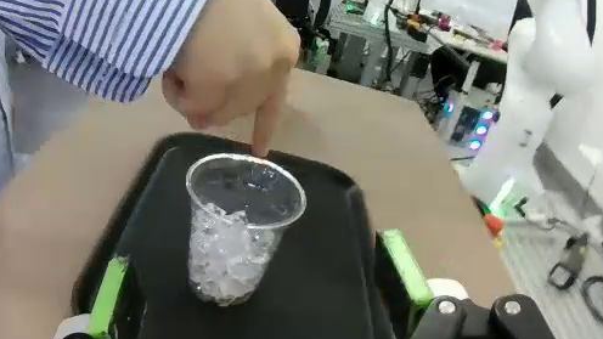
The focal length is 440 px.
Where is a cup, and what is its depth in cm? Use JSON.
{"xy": [240, 232], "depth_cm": 30.8}
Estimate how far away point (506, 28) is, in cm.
215.8
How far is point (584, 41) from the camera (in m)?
0.595
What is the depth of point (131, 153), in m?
0.529
